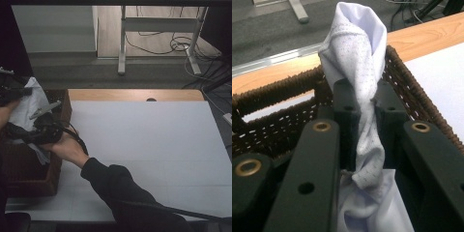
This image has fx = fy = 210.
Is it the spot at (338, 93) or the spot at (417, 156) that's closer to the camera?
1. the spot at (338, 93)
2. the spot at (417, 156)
2
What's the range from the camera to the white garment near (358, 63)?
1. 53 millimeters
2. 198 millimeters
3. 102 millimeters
3
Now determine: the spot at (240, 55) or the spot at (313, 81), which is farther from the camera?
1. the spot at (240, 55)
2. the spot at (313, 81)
1
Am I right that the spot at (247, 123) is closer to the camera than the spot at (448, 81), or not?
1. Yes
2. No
1
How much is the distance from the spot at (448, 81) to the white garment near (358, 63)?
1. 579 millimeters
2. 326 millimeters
2
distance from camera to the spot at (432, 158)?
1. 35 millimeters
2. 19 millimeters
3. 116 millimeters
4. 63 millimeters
4
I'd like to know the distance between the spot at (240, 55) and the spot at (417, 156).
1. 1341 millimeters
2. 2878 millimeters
1
